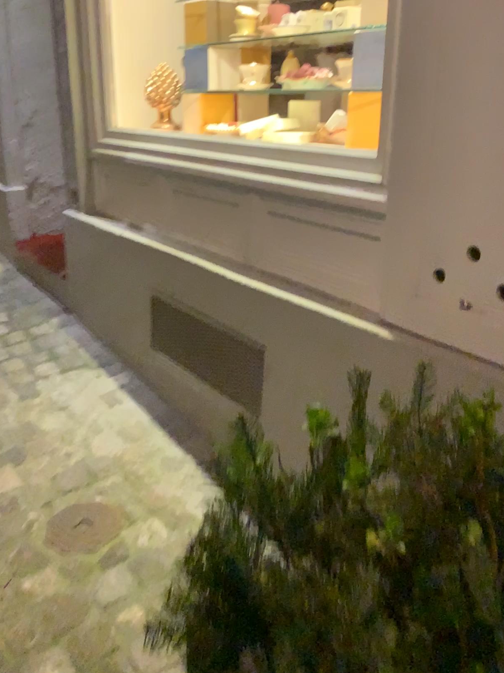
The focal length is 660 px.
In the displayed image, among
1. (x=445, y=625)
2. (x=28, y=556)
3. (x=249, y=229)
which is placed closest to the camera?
(x=445, y=625)

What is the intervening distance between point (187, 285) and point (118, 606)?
3.08 feet

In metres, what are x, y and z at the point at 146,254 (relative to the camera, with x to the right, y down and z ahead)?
(-0.35, -0.27, 2.20)

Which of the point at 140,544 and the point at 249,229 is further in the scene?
the point at 249,229

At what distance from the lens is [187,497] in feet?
6.12

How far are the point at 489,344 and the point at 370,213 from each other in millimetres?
400

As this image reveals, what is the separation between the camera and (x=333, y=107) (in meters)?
1.89

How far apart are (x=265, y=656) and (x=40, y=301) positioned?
2497mm

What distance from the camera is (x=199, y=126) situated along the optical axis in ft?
7.84

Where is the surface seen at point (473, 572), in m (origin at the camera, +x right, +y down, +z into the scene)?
(0.23, 0.25, 0.71)

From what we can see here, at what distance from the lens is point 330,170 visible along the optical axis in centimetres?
155

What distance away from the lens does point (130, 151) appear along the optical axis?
2.29m

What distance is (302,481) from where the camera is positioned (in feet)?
2.99

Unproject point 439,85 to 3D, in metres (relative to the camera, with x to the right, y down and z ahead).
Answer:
(0.35, -0.46, 1.22)

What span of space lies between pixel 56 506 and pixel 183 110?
1.45 meters

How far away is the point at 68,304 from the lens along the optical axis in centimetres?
290

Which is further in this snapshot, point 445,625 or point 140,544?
point 140,544

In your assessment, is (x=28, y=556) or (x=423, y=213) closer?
(x=423, y=213)

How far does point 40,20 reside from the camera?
3210 mm

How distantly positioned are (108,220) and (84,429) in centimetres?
87

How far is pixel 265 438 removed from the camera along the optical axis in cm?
183

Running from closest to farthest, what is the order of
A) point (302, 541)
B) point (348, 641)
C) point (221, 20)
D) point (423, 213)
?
point (348, 641)
point (302, 541)
point (423, 213)
point (221, 20)

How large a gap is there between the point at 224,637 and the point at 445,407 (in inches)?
18.4
